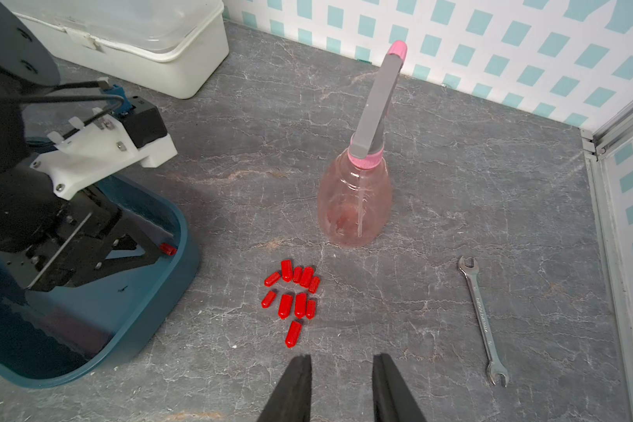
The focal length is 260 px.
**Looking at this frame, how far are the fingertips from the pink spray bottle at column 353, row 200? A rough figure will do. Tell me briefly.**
Around 0.18 metres, I'd say.

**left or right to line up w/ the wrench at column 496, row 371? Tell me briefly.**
Easy: right.

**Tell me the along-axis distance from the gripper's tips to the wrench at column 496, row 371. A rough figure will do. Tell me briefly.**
0.13 metres from the fingertips.

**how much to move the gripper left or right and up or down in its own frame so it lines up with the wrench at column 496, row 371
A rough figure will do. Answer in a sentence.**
The gripper should go 0.17 metres to the right and 0.17 metres down.

